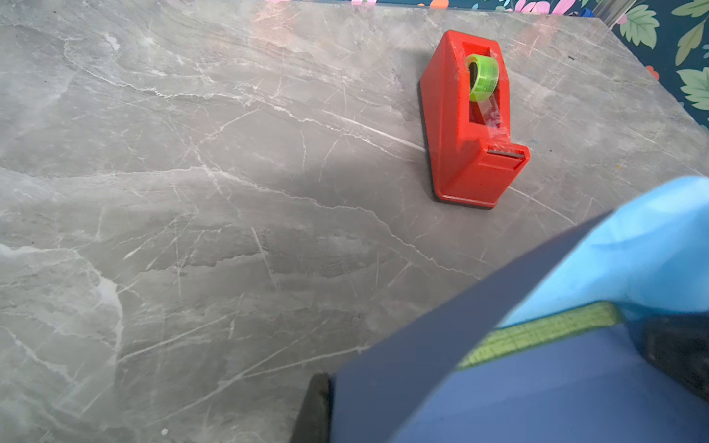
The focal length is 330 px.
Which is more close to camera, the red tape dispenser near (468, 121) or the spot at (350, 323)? the spot at (350, 323)
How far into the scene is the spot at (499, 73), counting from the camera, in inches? 11.6 inches
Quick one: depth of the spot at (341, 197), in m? 0.285 metres
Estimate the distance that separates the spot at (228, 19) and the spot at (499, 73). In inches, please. 11.5 inches
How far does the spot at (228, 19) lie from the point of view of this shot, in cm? 35.3 centimetres
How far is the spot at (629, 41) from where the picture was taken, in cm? 60.7 centimetres
